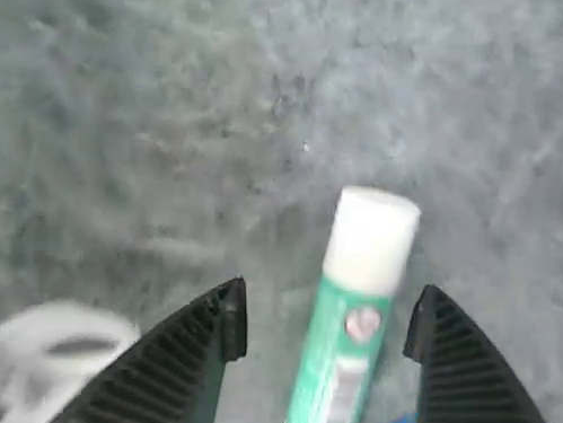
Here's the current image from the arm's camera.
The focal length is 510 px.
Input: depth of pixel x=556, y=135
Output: It's 13.2 centimetres away.
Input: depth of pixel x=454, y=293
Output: It's 14.3 centimetres away.
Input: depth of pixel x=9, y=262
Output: It's 14.1 centimetres away.
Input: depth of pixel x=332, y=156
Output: It's 13.3 centimetres away.
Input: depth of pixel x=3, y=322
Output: It's 14.6 centimetres away.
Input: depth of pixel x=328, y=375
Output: It's 13.3 centimetres away.
